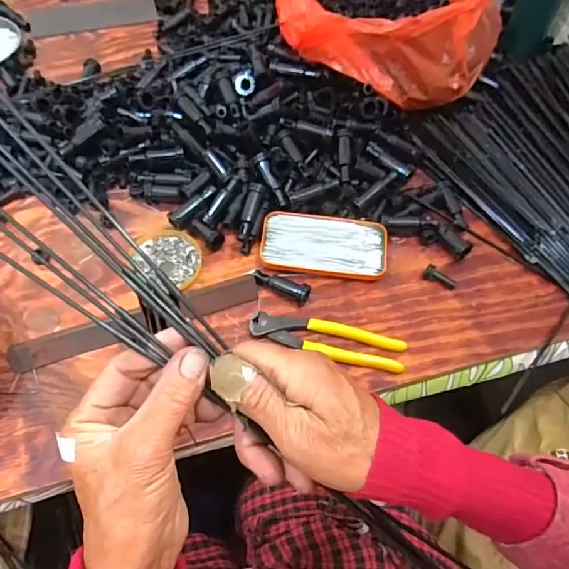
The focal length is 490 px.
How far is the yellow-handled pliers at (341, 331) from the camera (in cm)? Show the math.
Edges: (249, 324), (402, 363)
Actual span parallel to the image plane ≈ 16.8 cm
Span in the image = sqrt((402 - 249)^2 + (363 - 324)^2) = 158 px
Depth = focal length * actual span / span in the image = 490 * 16.8 / 158 = 52.1 cm
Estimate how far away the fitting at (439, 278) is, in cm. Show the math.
Edges: (425, 267), (455, 289)
Actual span parallel to the image plane ≈ 4.3 cm
Span in the image = sqrt((455 - 425)^2 + (289 - 267)^2) = 37 px
Depth = focal length * actual span / span in the image = 490 * 4.3 / 37 = 56.9 cm
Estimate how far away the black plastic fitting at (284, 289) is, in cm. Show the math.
Edges: (252, 276), (309, 297)
Actual span parallel to the image plane ≈ 6.8 cm
Span in the image = sqrt((309 - 252)^2 + (297 - 276)^2) = 61 px
Depth = focal length * actual span / span in the image = 490 * 6.8 / 61 = 54.6 cm
